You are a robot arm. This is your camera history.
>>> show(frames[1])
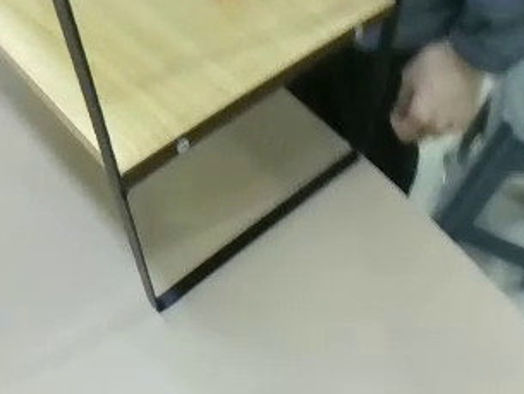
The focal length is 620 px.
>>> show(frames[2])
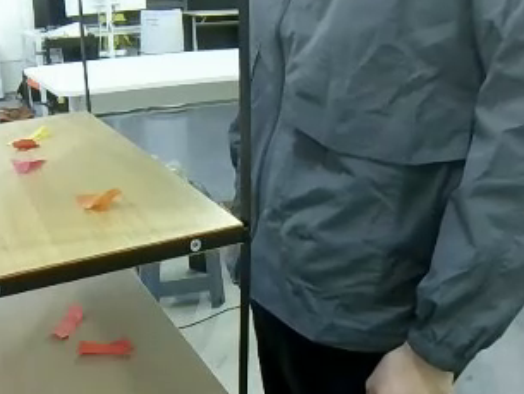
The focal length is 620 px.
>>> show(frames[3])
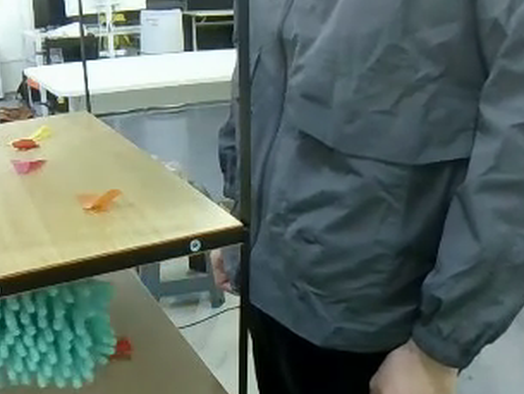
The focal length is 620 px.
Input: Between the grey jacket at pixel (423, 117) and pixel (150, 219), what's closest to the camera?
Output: pixel (150, 219)
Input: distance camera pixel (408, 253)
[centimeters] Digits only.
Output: 56.4
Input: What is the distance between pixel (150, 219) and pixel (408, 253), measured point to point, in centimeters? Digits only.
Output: 26.4
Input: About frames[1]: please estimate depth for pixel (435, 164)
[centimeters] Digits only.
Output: 152.2
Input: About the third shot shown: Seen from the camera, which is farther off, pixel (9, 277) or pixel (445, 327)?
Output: pixel (445, 327)
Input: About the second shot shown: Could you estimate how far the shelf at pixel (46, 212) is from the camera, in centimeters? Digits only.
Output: 42.0
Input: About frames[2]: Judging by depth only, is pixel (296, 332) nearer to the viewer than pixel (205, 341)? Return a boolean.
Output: True
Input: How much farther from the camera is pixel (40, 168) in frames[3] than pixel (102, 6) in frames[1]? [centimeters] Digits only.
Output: 16.8
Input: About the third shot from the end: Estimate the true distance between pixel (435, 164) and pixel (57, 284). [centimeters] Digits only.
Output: 125.0
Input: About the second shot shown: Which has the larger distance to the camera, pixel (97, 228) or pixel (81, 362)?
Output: pixel (81, 362)
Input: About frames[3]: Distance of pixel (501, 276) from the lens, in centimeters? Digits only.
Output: 45.6
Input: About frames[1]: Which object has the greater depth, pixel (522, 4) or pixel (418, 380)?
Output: pixel (522, 4)
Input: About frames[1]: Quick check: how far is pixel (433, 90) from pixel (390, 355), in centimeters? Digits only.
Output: 34.3
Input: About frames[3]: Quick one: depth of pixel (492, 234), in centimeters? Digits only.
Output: 45.2
